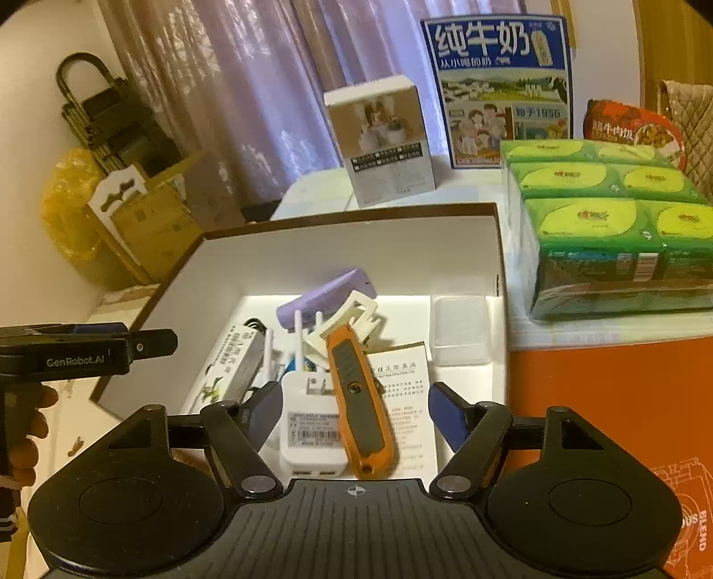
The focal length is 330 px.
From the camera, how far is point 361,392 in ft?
0.81

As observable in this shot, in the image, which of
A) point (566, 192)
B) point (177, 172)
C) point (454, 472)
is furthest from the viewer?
point (177, 172)

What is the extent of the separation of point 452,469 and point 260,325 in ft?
1.14

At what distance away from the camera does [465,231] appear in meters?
0.29

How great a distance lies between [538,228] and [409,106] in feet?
0.92

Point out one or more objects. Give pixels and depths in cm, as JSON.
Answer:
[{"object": "orange utility knife", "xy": [358, 401], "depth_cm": 24.2}, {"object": "white charger", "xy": [312, 428], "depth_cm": 25.3}, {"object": "leaflet", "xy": [400, 392], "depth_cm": 26.1}]

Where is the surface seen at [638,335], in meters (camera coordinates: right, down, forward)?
(0.290, 0.028, 0.250)

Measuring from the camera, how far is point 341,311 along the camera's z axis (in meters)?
0.33

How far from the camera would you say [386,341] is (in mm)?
344

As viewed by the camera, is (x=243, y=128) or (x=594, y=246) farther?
(x=243, y=128)

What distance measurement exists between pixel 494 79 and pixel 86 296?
173.2cm

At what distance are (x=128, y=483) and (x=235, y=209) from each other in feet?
4.40

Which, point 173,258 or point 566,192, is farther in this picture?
point 173,258

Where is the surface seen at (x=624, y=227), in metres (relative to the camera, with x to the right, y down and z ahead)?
(0.247, -0.074, 0.225)

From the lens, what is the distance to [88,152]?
1.00 metres

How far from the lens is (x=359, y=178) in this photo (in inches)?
19.60

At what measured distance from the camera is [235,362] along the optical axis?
0.33 m

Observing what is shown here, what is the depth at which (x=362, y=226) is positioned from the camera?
31.8cm
